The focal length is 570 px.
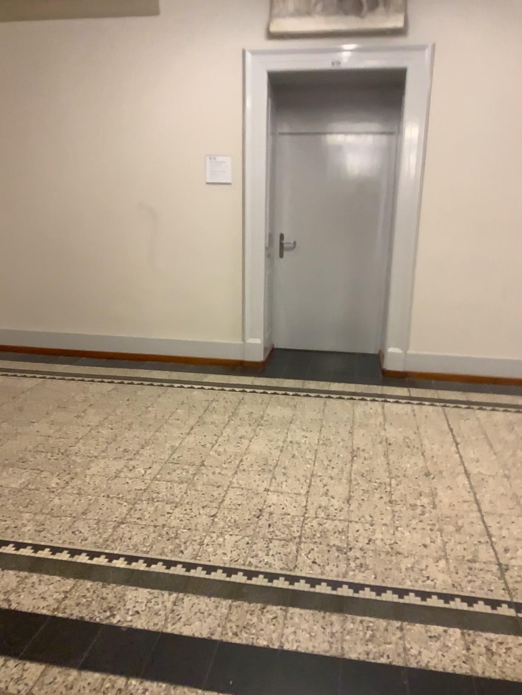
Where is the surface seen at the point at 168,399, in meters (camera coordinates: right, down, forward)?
(-0.65, 0.43, 4.12)

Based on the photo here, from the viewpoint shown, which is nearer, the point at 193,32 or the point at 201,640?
the point at 201,640

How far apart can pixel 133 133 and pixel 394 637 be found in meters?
4.15

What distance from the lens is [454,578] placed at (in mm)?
2193

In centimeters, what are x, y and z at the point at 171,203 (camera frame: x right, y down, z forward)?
(-74, -113, 477)

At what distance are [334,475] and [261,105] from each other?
2936mm

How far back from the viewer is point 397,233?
4598 mm

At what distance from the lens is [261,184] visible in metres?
4.62

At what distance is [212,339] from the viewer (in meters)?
4.98

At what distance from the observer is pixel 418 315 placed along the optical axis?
4641mm

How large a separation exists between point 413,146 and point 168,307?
2.37 metres

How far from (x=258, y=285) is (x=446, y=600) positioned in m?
3.17

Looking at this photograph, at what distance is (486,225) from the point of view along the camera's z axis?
4.38 metres

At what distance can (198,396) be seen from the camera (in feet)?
13.8

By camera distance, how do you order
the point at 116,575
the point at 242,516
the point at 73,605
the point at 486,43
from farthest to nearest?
the point at 486,43, the point at 242,516, the point at 116,575, the point at 73,605

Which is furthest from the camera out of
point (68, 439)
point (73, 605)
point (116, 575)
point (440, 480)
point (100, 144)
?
point (100, 144)

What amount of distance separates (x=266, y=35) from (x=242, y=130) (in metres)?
0.70

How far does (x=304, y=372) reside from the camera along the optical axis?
4.78m

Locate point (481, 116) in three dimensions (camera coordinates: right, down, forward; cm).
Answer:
(162, -164, 421)

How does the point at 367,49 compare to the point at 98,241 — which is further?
the point at 98,241

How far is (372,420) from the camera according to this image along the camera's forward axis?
376 centimetres

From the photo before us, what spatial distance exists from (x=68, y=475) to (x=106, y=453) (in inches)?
11.7

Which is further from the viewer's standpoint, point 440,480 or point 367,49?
point 367,49
